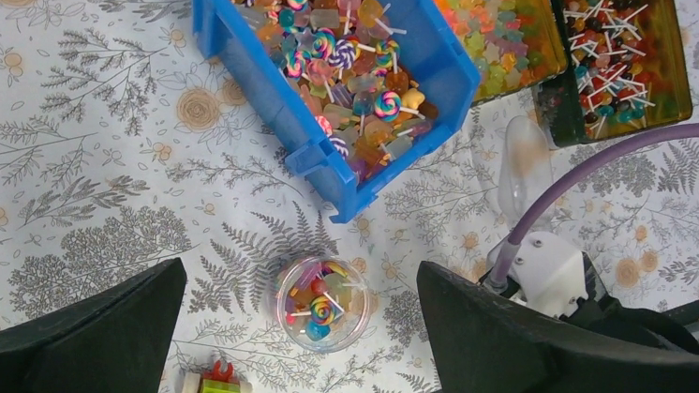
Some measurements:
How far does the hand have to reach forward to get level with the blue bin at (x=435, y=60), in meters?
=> 0.244 meters
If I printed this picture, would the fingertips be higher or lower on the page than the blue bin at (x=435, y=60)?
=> lower
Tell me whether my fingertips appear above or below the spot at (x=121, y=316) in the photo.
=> above
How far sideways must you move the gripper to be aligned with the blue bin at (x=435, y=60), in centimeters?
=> 11.5 centimeters to the right
